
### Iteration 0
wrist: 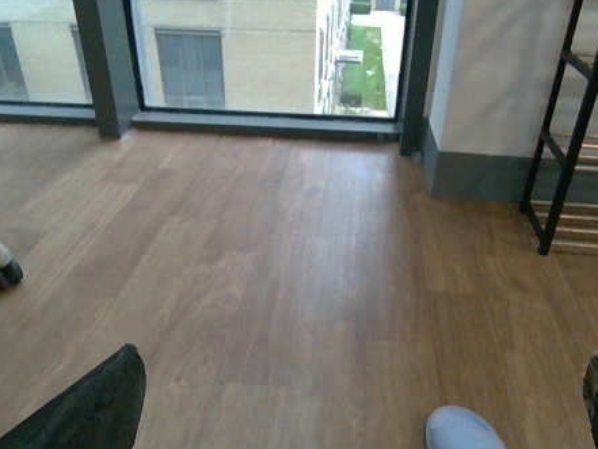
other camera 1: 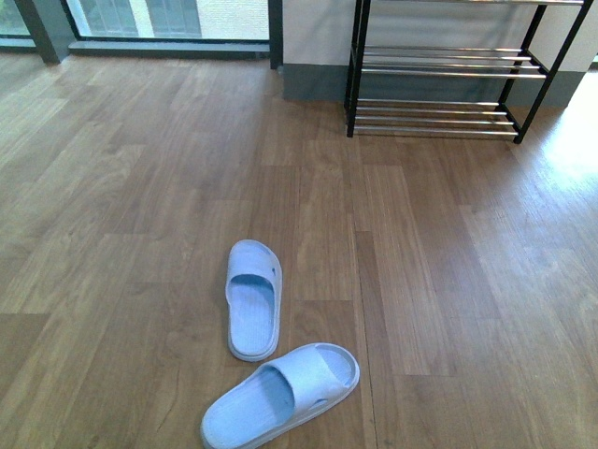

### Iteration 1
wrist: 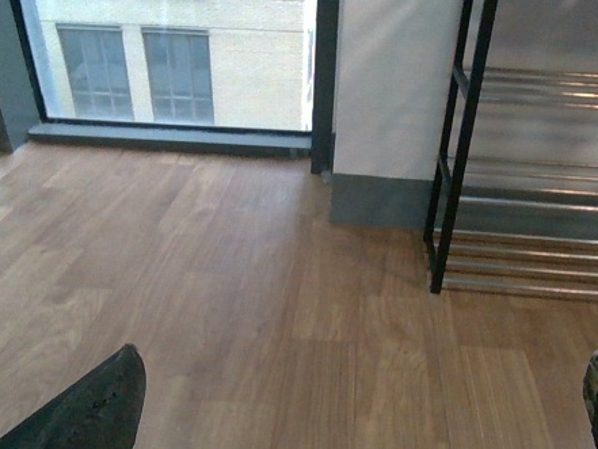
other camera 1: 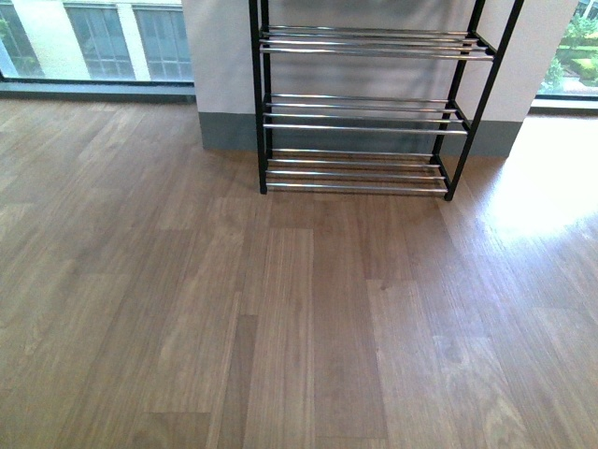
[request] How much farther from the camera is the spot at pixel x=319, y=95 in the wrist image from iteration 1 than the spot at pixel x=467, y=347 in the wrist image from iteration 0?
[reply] 0.618 m.
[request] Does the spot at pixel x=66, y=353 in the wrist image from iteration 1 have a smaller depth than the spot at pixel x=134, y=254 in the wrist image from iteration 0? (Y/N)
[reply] Y.
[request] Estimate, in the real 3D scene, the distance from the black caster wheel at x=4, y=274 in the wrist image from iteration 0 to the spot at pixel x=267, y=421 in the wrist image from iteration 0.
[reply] 0.541 m.
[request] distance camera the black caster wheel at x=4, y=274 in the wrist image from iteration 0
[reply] 0.922 m.
